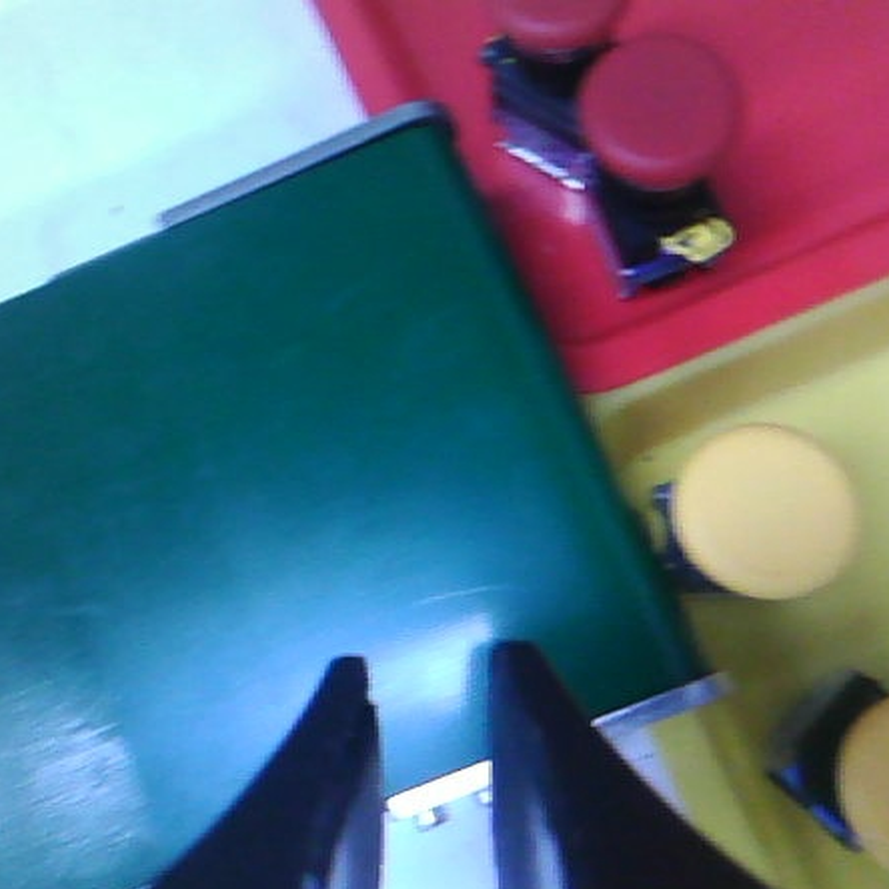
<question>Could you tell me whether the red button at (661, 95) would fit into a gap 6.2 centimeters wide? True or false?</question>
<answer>true</answer>
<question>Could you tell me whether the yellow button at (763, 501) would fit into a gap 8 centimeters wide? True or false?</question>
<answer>true</answer>
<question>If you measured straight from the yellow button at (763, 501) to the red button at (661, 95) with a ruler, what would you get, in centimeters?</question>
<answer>I'd say 9.9 centimeters.</answer>
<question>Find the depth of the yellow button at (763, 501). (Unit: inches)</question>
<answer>I'd say 8.3 inches.</answer>
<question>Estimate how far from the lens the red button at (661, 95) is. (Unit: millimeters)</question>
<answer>Maybe 235 millimeters.</answer>
